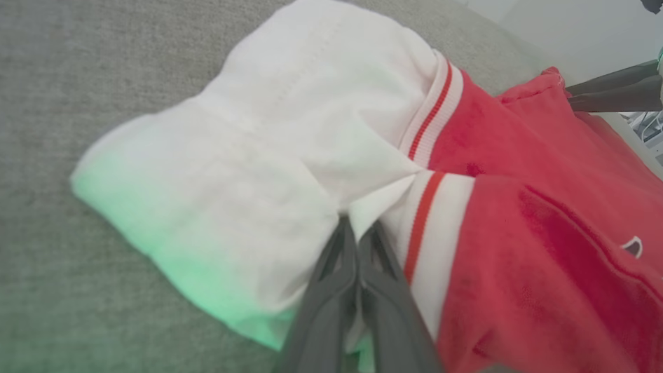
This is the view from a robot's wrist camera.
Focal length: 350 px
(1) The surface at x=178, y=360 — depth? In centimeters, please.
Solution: 7.3cm.
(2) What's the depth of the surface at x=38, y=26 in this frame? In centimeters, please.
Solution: 9.2cm.
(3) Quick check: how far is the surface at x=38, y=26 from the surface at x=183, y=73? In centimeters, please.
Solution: 3.7cm.
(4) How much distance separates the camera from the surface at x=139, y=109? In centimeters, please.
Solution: 9.2cm.
